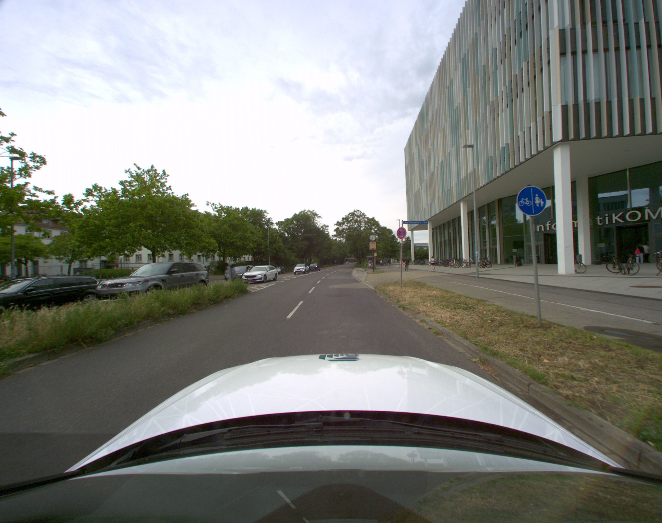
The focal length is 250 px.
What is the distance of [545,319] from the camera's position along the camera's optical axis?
5.60m

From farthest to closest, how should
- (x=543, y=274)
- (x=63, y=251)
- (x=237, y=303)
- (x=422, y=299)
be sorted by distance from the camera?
1. (x=63, y=251)
2. (x=543, y=274)
3. (x=237, y=303)
4. (x=422, y=299)

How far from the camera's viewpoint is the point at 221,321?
693 cm

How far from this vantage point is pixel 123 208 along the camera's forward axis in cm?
2437

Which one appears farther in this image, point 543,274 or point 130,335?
point 543,274

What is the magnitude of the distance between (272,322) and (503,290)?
361 inches

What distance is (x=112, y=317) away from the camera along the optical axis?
5114 millimetres

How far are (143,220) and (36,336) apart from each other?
25655 millimetres

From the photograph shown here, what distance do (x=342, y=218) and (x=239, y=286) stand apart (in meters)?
58.6

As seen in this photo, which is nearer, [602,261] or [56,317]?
[56,317]

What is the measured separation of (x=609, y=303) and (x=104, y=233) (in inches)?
1412

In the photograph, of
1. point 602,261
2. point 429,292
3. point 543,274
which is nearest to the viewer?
point 429,292

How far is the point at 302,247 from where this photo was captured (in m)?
62.3

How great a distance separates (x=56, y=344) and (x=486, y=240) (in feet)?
125

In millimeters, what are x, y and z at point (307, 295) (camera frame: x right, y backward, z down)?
(-1377, -12300, 1748)

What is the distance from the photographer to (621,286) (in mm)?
9204

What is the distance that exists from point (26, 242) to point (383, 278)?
4370 cm

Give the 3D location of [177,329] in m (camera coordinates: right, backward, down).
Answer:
(-3.99, -6.27, 1.72)

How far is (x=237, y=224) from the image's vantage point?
130 ft

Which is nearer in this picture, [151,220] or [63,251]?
[151,220]

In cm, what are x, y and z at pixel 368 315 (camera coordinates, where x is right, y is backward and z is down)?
(97, -724, 161)

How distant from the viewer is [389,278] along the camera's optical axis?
21279 mm

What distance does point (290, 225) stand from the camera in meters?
63.7
